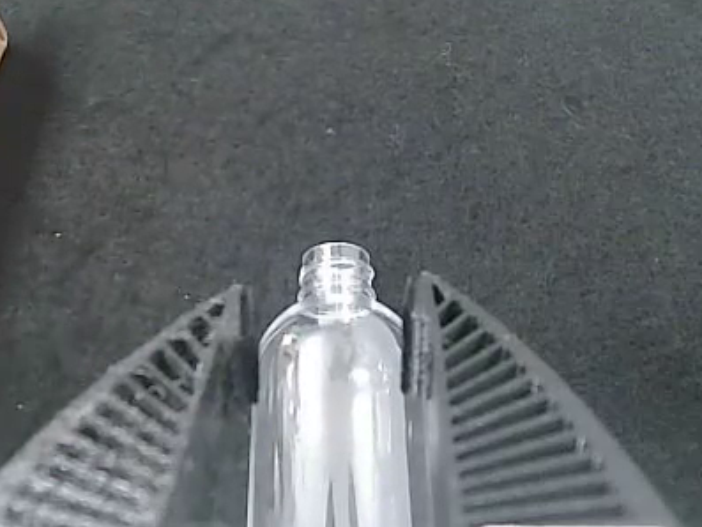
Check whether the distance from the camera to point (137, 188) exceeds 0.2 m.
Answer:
yes
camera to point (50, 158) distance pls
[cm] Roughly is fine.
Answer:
Seen from the camera, point (50, 158) lies at a depth of 27 cm.
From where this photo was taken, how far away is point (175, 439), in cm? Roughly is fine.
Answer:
Relative to the camera, point (175, 439) sits at a depth of 10 cm.
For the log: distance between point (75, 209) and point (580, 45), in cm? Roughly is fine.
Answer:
Measured in 3D, the distance from point (75, 209) to point (580, 45) is 18 cm.
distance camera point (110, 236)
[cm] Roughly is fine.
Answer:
The distance between the lens and point (110, 236) is 25 cm.
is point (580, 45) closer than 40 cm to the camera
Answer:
yes
